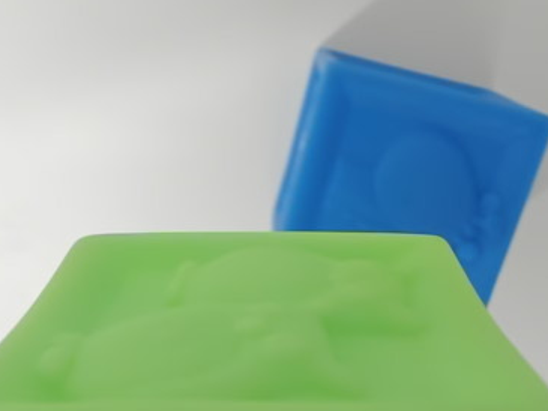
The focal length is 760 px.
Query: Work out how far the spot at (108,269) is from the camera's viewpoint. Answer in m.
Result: Depth: 0.094 meters.
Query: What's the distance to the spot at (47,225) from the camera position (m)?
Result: Depth: 0.232 meters.
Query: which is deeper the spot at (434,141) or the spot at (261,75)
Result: The spot at (261,75) lies farther out.
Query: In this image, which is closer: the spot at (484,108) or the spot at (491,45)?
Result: Closer: the spot at (484,108)
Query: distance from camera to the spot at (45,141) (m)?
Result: The camera is 0.226 meters from the spot at (45,141).
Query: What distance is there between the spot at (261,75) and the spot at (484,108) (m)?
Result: approx 0.071 meters
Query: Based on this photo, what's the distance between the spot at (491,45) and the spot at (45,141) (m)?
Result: Somewhere around 0.132 meters.
